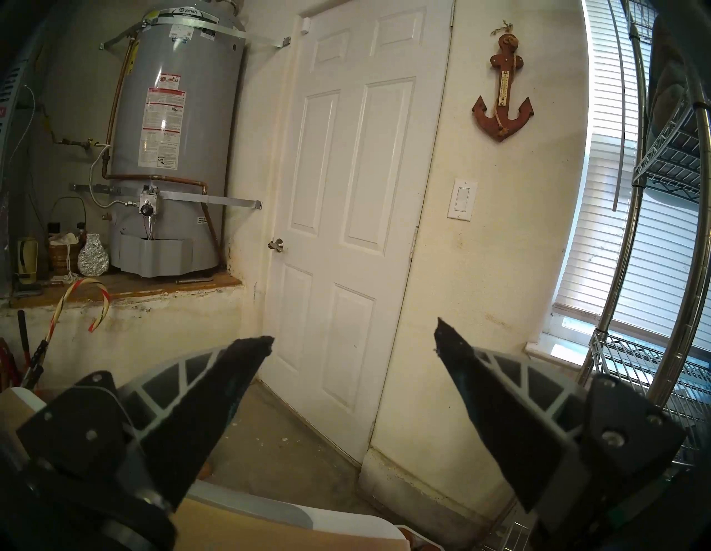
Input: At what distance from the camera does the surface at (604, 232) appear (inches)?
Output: I'd estimate 23.0 inches.
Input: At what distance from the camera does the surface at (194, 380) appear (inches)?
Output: I'd estimate 2.9 inches.
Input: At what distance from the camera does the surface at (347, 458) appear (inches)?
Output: I'd estimate 46.4 inches.
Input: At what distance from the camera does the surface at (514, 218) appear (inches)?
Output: I'd estimate 26.7 inches.
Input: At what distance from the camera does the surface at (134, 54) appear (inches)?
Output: I'd estimate 40.6 inches.
